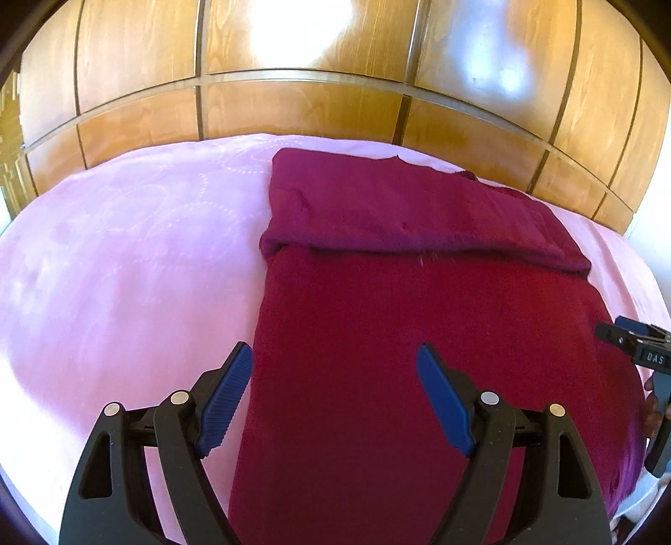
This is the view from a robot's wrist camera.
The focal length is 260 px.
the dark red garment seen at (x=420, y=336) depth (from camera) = 163 mm
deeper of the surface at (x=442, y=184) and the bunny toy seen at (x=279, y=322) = not in this picture
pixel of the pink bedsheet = (x=126, y=294)
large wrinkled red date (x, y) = not in view
